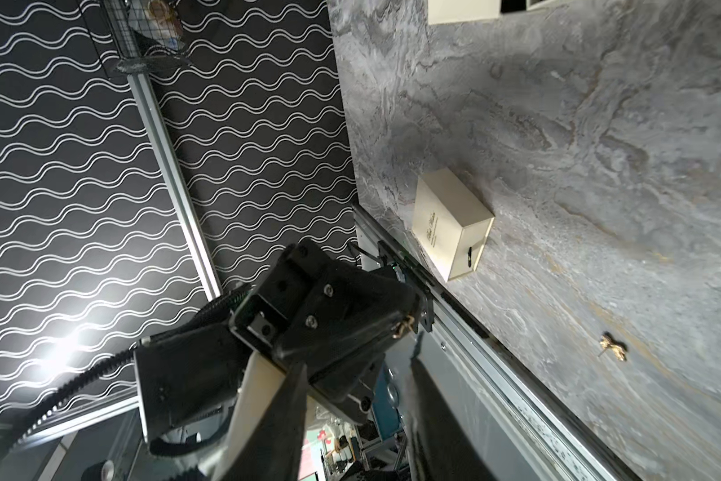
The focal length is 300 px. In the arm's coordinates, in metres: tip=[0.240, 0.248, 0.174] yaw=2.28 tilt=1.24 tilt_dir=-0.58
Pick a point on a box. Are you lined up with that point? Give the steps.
Box: pixel (451, 228)
Spot straight below the gripper: (710, 237)
Offset right in the picture ≈ -0.125 m
Offset up in the picture ≈ -0.101 m (measured in the arm's xy plane; from this camera angle, the point appears above the landing spot)
Picture right, in the arm's axes = (cos(yaw), sin(yaw)) = (cos(2.28), sin(2.28)) = (-0.651, 0.759)
Picture up, in the arm's axes = (-sin(yaw), cos(yaw)) = (-0.759, -0.651)
Move = offset right · picture right + offset up · picture up = -0.125 · (-0.651, 0.759) + (-0.101) · (-0.759, -0.651) = (0.158, -0.029) m
Target = tip + move = (0.240, 0.248) + (0.158, -0.029) = (0.398, 0.219) m
Length of the move = √(0.158² + (-0.029)²) = 0.161 m
Lined up (within 0.02 m)? 0.161 ≥ 0.02, so no
